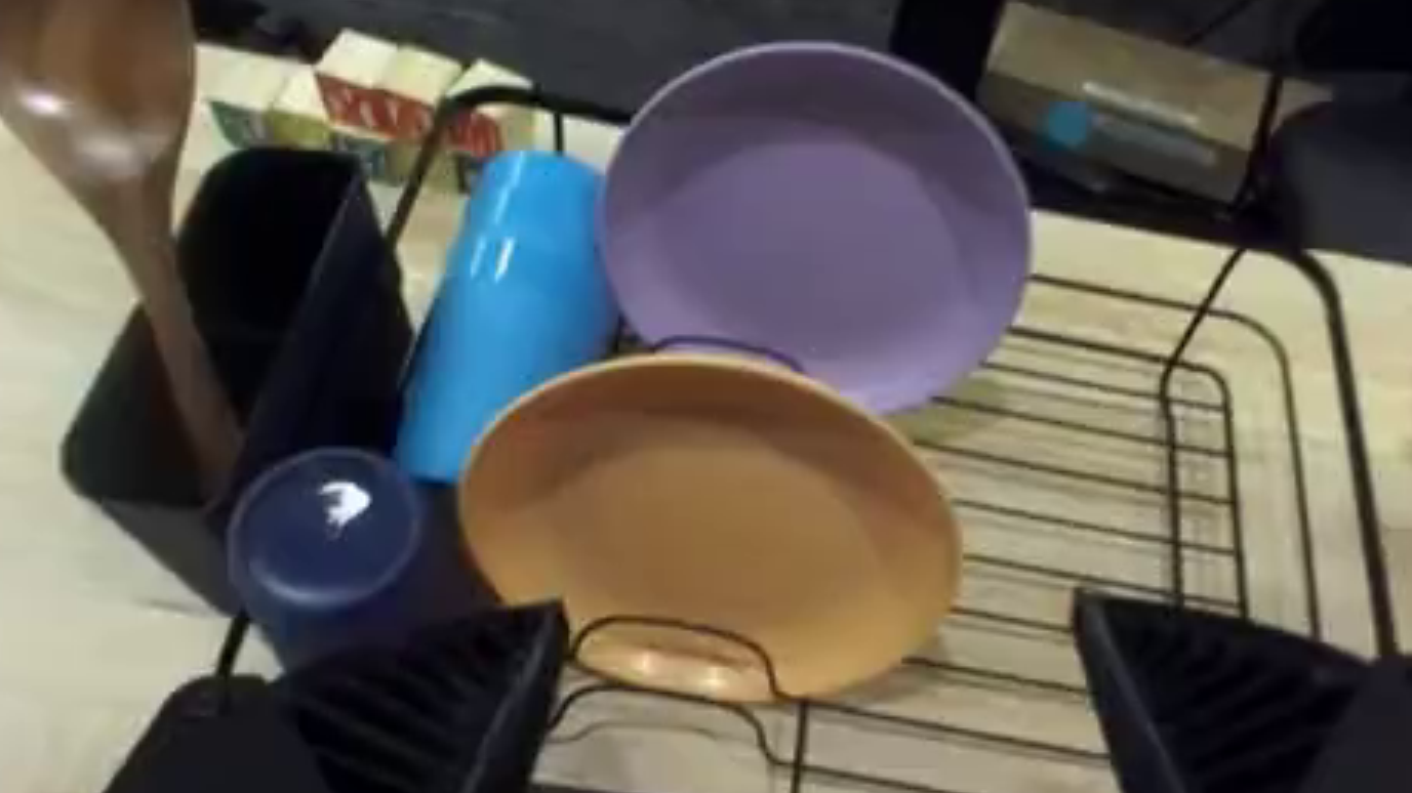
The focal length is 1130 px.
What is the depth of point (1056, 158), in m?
1.889
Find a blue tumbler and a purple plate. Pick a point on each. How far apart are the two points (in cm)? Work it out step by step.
Blue tumbler: at (509, 287), depth ~ 44.5 cm
Purple plate: at (804, 207), depth ~ 46.5 cm
Difference in the image plane ~ 12.3 cm
Depth difference = 46.5 - 44.5 = 2.0 cm
Distance = sqrt(difference in the image plane**2 + depth difference**2) = sqrt(12.3**2 + 2.0**2) = 12.5 cm
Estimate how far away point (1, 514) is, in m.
0.464
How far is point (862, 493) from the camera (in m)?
0.393
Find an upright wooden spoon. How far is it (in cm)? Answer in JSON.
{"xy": [112, 133], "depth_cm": 35.0}
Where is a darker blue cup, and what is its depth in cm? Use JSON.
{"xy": [330, 533], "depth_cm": 30.5}
